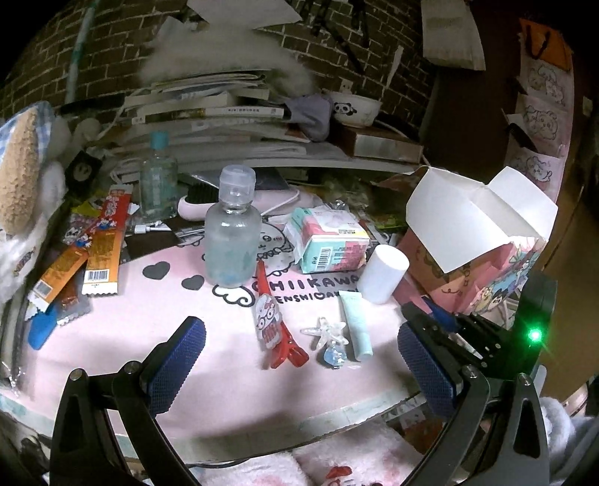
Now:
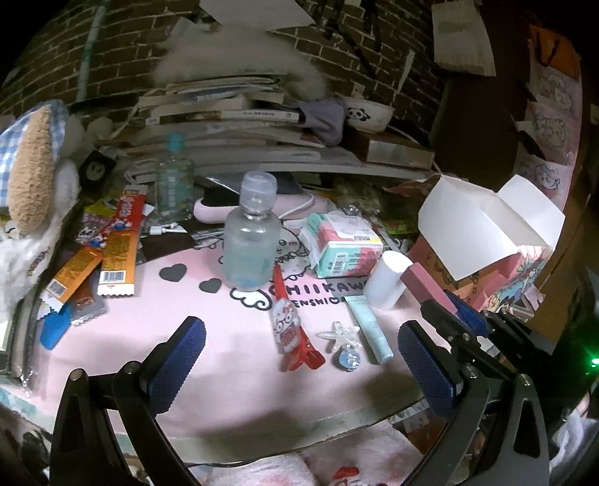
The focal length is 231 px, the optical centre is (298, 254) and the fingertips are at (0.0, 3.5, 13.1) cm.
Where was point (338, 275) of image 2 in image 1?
[324, 270]
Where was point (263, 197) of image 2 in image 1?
[242, 190]
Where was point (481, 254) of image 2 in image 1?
[472, 245]
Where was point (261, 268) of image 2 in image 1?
[243, 264]
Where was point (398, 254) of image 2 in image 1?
[391, 249]
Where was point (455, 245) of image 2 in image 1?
[443, 237]
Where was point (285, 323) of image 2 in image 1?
[267, 320]
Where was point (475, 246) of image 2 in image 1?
[465, 237]
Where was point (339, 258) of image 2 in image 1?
[323, 252]
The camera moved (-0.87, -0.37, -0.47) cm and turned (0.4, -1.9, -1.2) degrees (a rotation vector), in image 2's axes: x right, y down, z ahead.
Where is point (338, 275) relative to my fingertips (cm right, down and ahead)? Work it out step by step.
Same point in image 1: (324, 270)
Lens distortion: small
Corrected for the turn = (324, 270) rotated by (-0.4, 1.9, 1.2) degrees = (331, 272)
Shift in x = 331 − 338 = -7 px, too small to triangulate
Depth ≈ 25.0 cm
Right of the camera = (x − centre x) × depth / focal length = (338 − 298) × 25.0 / 231 = 4.3 cm
Down from the camera = (y − centre y) × depth / focal length = (275 − 254) × 25.0 / 231 = 2.3 cm
From the fingertips = (right, down, depth) − fingertips = (4.3, 2.3, 25.0) − (0.0, 3.5, 13.1) = (4.3, -1.2, 11.9) cm
Between the fingers? no
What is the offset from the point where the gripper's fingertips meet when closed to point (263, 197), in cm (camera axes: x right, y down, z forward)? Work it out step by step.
Same point in image 1: (242, 190)
Lens distortion: too large to triangulate
Depth ≈ 16.6 cm
Right of the camera ≈ -2.6 cm
Down from the camera ≈ -4.3 cm
From the fingertips = (right, down, depth) − fingertips = (-2.6, -4.3, 16.6) − (0.0, 3.5, 13.1) = (-2.6, -7.8, 3.5) cm
Between the fingers? no
